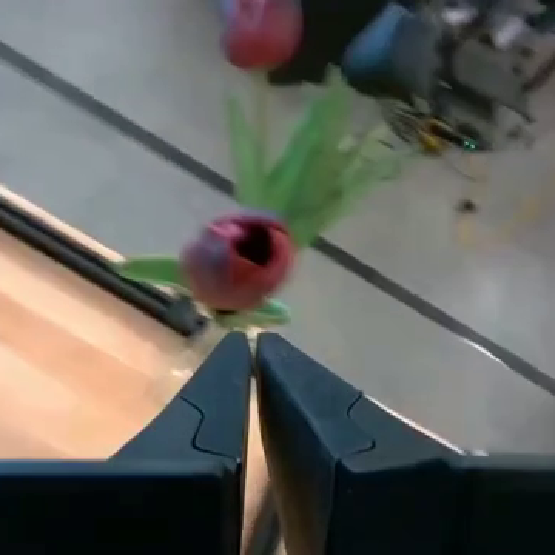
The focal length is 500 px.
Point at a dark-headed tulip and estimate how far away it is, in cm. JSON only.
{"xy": [264, 22], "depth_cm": 25.3}
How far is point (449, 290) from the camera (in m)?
1.91
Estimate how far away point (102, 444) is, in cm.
39.1
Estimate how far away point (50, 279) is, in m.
0.45
